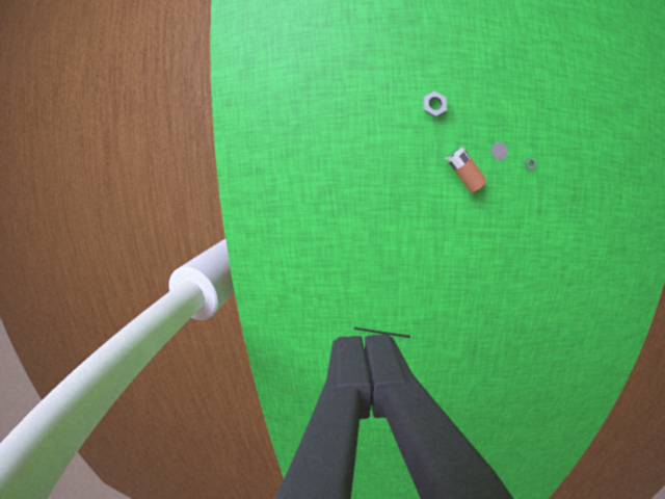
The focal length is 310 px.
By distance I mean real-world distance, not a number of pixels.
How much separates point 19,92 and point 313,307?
105.79 inches

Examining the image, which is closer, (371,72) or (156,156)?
(371,72)

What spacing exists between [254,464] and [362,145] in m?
2.305

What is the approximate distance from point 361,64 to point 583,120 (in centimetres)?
30.5

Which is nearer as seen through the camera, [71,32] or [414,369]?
[414,369]

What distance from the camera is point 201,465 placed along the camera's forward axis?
198.0cm

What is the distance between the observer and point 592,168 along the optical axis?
307mm

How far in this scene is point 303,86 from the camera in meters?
0.340

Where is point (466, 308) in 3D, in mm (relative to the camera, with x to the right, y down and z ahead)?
(185, 81, 397)

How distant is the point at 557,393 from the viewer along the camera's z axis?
0.421 metres

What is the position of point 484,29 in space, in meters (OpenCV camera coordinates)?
(0.187, -0.270, 0.281)

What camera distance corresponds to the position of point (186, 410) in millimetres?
1725

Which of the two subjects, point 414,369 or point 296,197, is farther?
point 414,369

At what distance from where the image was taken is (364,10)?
298mm

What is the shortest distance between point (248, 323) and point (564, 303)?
48.9 cm

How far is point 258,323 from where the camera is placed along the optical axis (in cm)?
45.5

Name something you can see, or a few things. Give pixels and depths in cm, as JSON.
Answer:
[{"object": "nut", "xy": [439, 99], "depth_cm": 31.4}, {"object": "coin", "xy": [499, 151], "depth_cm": 32.6}, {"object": "battery", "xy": [466, 168], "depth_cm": 31.8}]

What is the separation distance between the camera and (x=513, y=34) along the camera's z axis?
10.83 inches
